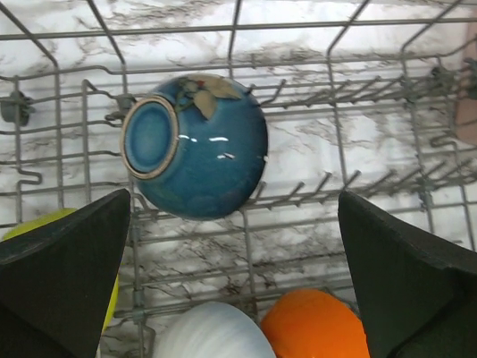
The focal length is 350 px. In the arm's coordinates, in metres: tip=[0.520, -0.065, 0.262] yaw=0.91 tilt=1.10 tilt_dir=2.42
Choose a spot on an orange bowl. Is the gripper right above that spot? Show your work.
Orange bowl: at (309, 327)
Going straight down, the gripper lands at: (220, 213)
Offset right in the picture ≈ 0.069 m
Offset up in the picture ≈ -0.083 m
Picture right, in the arm's axes = (cos(yaw), sin(yaw)) = (cos(0.91), sin(0.91)) = (0.614, 0.790)
Picture up, in the arm's axes = (-sin(yaw), cos(yaw)) = (-0.790, 0.614)
Move = offset right * picture right + offset up * picture up = 0.069 * (0.614, 0.790) + (-0.083) * (-0.790, 0.614) = (0.108, 0.004) m
Target = tip + move = (0.520, -0.065) + (0.108, 0.004) = (0.628, -0.061) m
Length of the move = sqrt(0.108^2 + 0.004^2) = 0.108 m
Lined up (within 0.02 m)? 0.108 >= 0.02, so no
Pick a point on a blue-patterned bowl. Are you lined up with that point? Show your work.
Blue-patterned bowl: at (194, 143)
Going straight down, the gripper lands at: (220, 213)
Offset right in the picture ≈ -0.020 m
Offset up in the picture ≈ 0.045 m
Picture right, in the arm's axes = (cos(yaw), sin(yaw)) = (cos(0.91), sin(0.91)) = (0.614, 0.790)
Picture up, in the arm's axes = (-sin(yaw), cos(yaw)) = (-0.790, 0.614)
Move = offset right * picture right + offset up * picture up = -0.020 * (0.614, 0.790) + 0.045 * (-0.790, 0.614) = (-0.048, 0.012) m
Target = tip + move = (0.520, -0.065) + (-0.048, 0.012) = (0.472, -0.053) m
Length of the move = sqrt((-0.048)^2 + 0.012^2) = 0.049 m
Lined up (within 0.02 m)? 0.049 >= 0.02, so no
